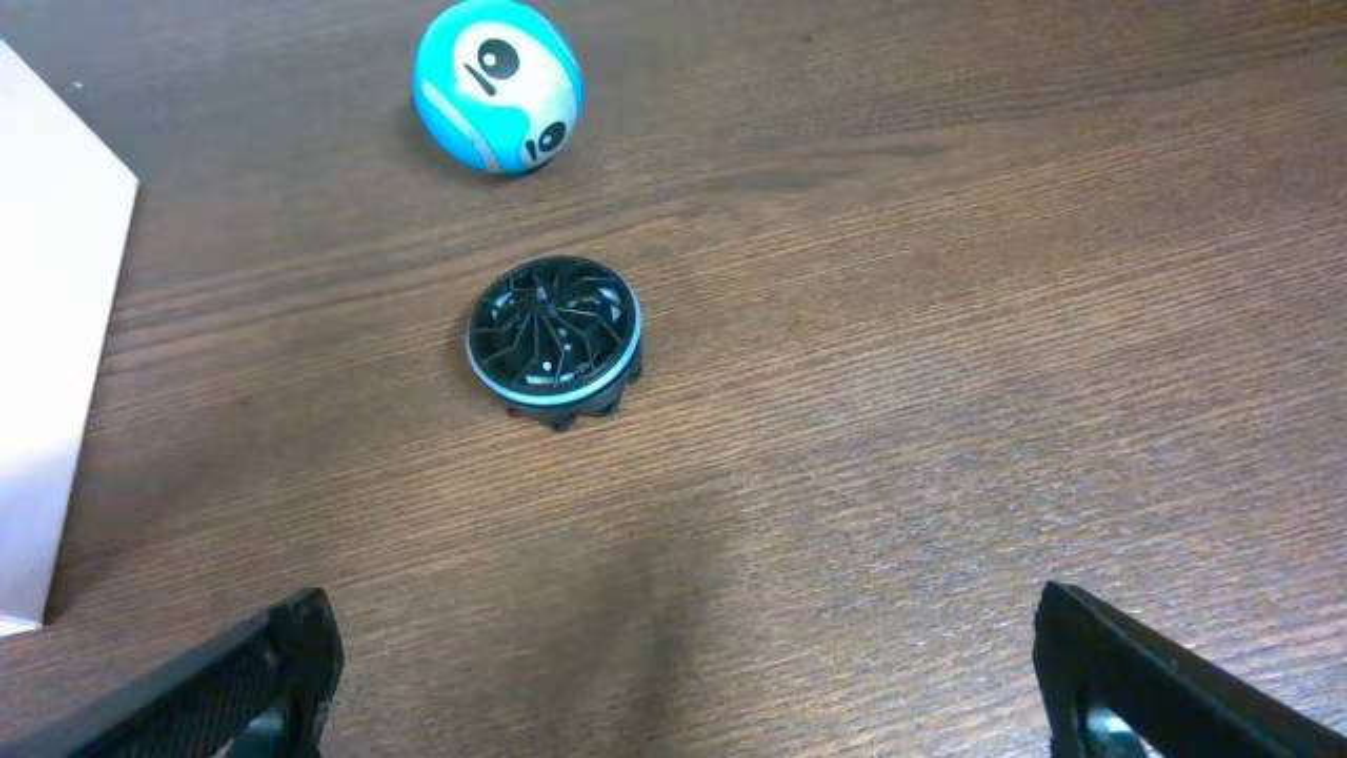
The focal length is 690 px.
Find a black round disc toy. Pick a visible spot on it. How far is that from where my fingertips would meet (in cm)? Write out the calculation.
Where the fingertips would meet: at (665, 627), depth ≈ 9.5 cm
Black round disc toy: at (550, 337), depth ≈ 19.8 cm
Forward = object depth - fingertip depth = 19.8 - 9.5 = 10.3 cm
Right of the fingertips ≈ -3.4 cm
Down from the fingertips ≈ -4.6 cm
Distance = √(forward² + right² + down²) = √(10.3² + (-3.4)² + (-4.6)²) = 11.8 cm
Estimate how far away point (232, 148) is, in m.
0.296
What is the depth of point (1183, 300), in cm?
21.9
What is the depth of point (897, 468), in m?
0.198
